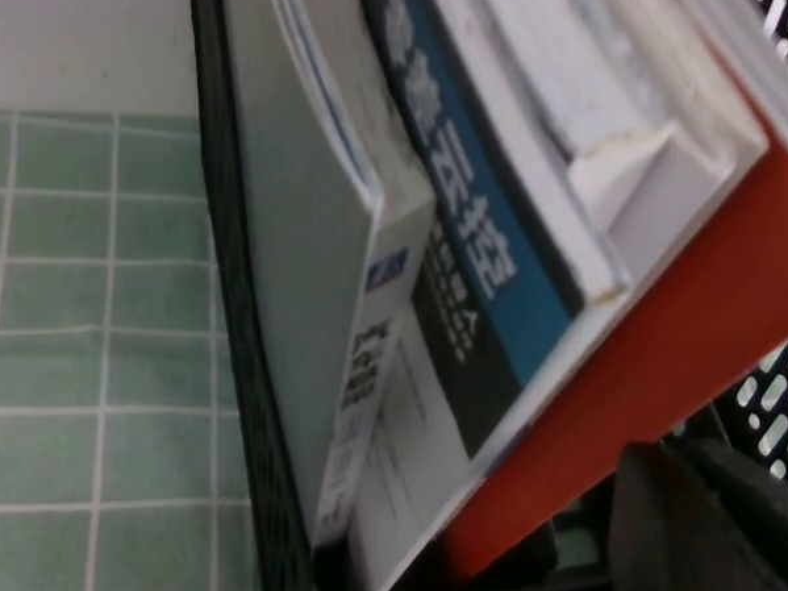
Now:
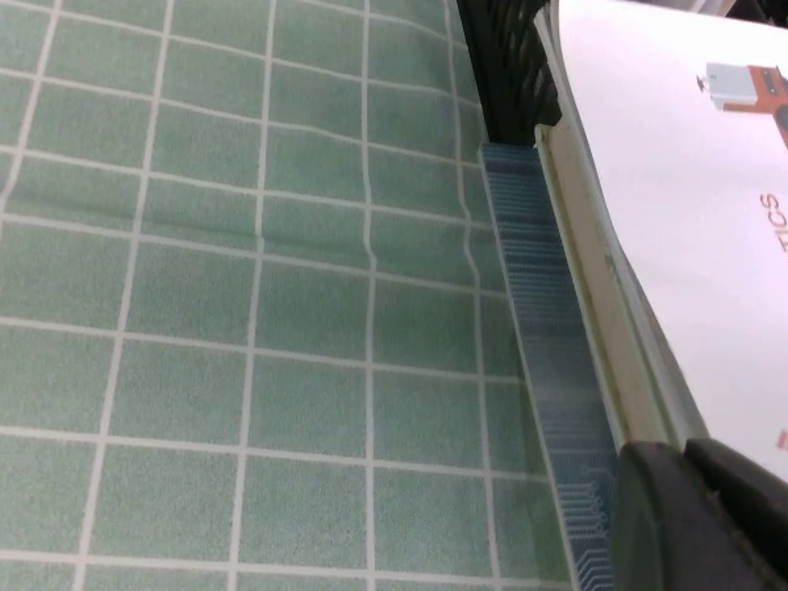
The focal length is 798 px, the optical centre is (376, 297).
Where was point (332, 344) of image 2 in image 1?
out of view
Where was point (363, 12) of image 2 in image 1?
[100, 404]
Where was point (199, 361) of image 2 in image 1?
out of view
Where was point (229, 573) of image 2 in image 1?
out of view
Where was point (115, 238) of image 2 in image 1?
out of view
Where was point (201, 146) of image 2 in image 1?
out of view
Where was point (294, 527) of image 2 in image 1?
out of view
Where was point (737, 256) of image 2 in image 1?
out of view
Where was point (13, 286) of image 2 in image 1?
out of view
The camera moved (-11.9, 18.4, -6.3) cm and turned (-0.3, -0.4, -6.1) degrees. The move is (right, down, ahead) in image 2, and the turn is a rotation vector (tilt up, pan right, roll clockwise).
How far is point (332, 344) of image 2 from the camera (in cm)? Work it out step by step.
Same point in image 1: out of view, so can't triangulate
Estimated depth ~ 32.3 cm
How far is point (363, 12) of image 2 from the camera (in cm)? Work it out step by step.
Same point in image 1: (100, 404)
Lens distortion: small
Without the rotation = (100, 404) rotated by (0.3, 0.4, 6.1) degrees = (97, 370)
Parallax in y = 370 - 12 = 358 px
Pixels from centre = 370 - 297 = 73 px
Depth = (focal length * move down - pixels from centre * move ahead) / parallax = (798 * 18.4 - 73 * (-6.3)) / 358 = (14683.2 - (-459.9)) / 358 = 15143.1 / 358 = 42.3 cm
